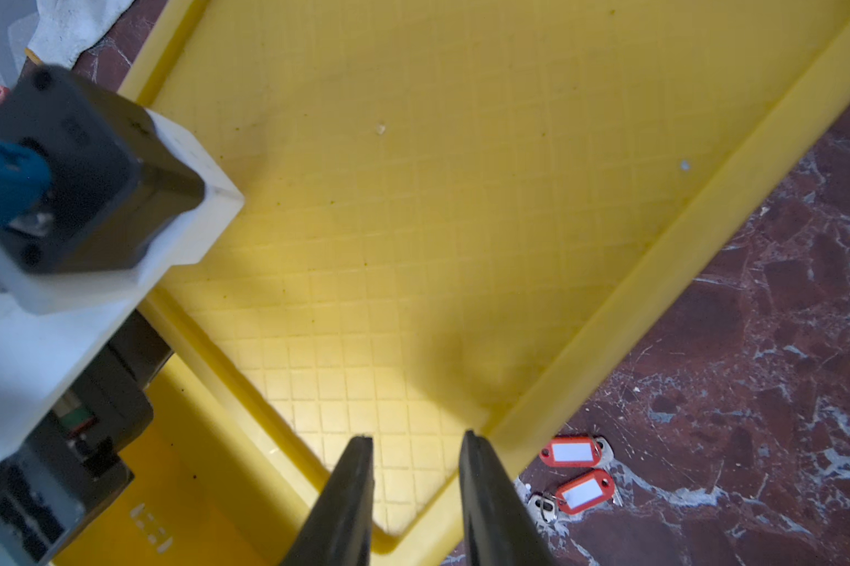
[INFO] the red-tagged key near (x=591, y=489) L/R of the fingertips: right
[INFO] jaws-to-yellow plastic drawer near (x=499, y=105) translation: right: 2.3 cm, up: 7.2 cm, forward: 5.0 cm
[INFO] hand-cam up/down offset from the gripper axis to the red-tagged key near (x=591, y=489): down: 22.0 cm
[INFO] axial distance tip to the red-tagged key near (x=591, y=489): 12.7 cm
